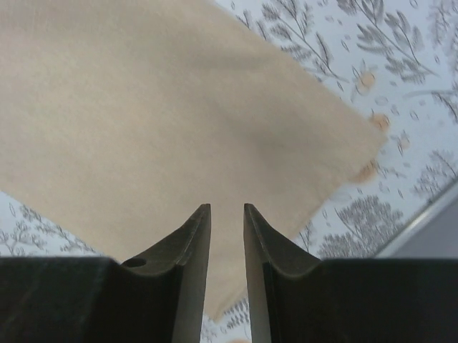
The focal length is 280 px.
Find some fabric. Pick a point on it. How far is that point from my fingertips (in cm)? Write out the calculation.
Where the fingertips would meet: pixel (226, 210), depth: about 14.9 cm
Fabric: pixel (148, 110), depth: about 24.2 cm
Forward = object depth - fingertip depth = 24.2 - 14.9 = 9.3 cm
Right of the fingertips: about -6.8 cm
Down from the fingertips: about -7.5 cm
Distance = sqrt(forward^2 + right^2 + down^2) = sqrt(9.3^2 + (-6.8)^2 + (-7.5)^2) = 13.7 cm
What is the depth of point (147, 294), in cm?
4.4
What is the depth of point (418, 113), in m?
0.233
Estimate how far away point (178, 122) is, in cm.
24.4
